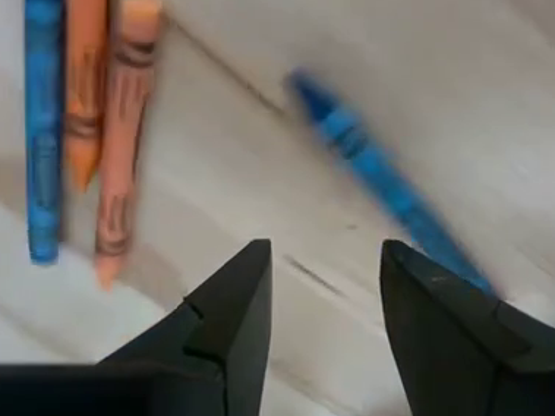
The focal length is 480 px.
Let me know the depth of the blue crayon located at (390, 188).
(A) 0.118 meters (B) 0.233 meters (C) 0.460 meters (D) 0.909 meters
(A) 0.118 meters
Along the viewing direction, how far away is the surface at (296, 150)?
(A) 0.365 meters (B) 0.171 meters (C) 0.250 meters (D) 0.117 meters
(D) 0.117 meters
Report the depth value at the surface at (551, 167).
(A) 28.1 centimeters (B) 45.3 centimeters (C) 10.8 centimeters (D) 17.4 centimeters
(C) 10.8 centimeters
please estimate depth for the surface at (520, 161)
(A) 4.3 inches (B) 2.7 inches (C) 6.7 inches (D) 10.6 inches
(A) 4.3 inches
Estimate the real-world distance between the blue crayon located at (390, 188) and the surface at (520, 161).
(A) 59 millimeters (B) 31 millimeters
(B) 31 millimeters
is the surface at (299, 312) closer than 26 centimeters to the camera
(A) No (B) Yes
(B) Yes
